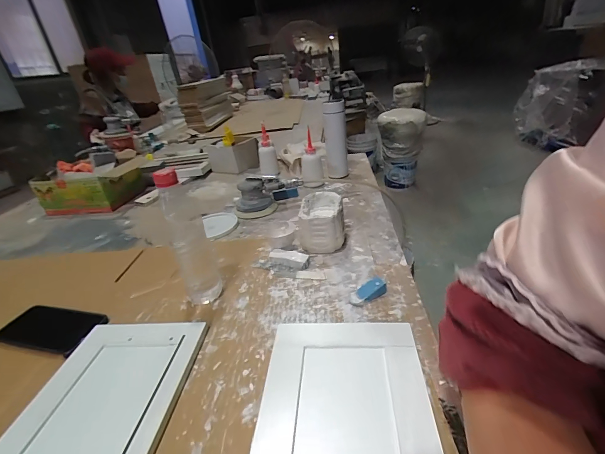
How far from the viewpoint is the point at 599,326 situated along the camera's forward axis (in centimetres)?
16.2

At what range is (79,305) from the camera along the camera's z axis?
551 millimetres

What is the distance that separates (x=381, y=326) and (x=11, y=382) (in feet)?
1.781

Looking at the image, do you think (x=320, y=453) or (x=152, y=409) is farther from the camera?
(x=152, y=409)

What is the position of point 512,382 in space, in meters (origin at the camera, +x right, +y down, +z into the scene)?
(0.127, 0.094, 0.189)

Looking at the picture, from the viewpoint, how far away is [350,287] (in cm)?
51.0

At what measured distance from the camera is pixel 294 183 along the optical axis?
799 millimetres

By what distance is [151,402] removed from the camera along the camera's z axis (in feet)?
1.232

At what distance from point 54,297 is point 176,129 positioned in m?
1.678

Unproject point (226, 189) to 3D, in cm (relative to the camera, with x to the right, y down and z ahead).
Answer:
(-24.8, -12.3, 102.3)

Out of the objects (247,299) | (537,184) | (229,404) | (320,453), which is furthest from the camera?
(247,299)

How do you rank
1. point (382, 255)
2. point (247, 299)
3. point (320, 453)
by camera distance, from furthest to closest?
point (382, 255) → point (247, 299) → point (320, 453)

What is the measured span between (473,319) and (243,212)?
0.669 meters

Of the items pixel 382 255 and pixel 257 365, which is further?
pixel 382 255

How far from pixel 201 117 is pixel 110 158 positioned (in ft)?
3.771

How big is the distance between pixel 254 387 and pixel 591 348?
325 mm

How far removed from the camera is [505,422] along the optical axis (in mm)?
181

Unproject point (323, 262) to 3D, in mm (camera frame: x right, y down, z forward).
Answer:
(40, 67, 582)

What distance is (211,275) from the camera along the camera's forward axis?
1.688 ft

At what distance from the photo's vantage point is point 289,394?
1.173ft

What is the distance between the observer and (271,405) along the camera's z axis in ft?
1.137

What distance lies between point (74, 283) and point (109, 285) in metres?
0.067
